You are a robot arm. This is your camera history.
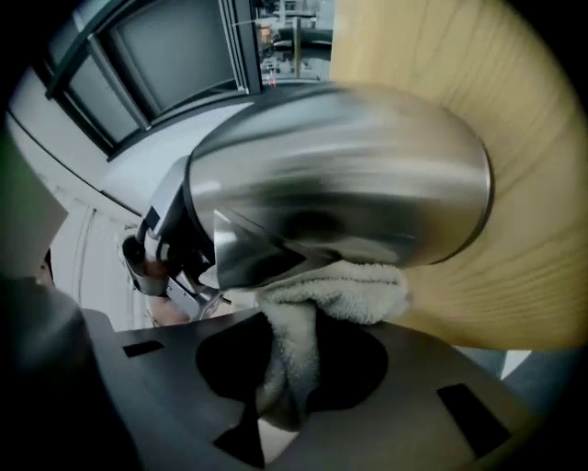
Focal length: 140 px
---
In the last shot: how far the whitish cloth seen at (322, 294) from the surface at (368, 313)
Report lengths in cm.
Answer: 2.8 centimeters.
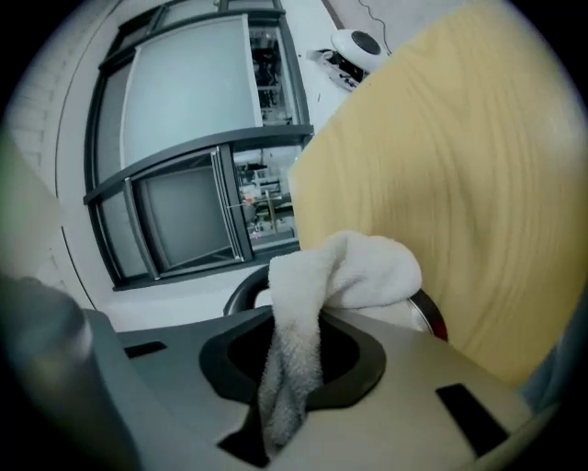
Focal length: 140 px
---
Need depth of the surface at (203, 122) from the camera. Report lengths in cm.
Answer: 73.6 centimeters.
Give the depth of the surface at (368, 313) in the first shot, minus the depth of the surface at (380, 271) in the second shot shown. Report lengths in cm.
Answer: -3.8 centimeters.
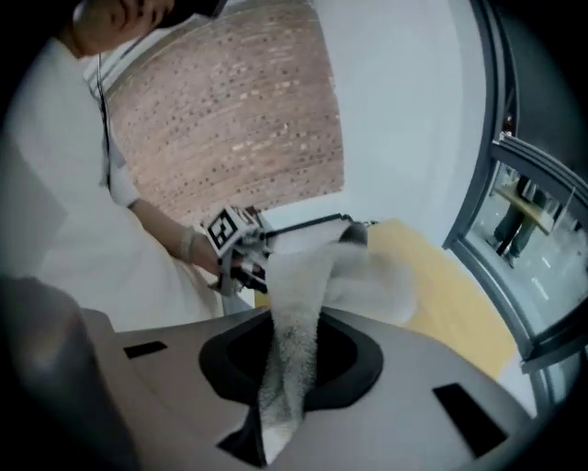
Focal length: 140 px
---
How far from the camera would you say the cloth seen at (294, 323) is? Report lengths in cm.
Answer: 8.4 centimeters.
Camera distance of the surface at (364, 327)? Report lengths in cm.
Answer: 6.6 centimeters.
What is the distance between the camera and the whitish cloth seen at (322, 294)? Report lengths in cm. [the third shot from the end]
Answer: 7.4 centimeters.
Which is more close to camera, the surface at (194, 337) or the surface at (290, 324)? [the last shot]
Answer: The surface at (194, 337).
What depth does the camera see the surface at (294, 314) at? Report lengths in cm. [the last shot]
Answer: 8.7 centimeters.
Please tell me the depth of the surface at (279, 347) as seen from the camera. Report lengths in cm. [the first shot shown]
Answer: 7.4 centimeters.
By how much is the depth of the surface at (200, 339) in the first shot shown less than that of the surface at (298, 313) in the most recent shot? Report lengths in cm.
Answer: 3.8 centimeters.
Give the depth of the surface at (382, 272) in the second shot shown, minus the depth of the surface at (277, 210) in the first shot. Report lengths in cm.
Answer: 4.0 centimeters.
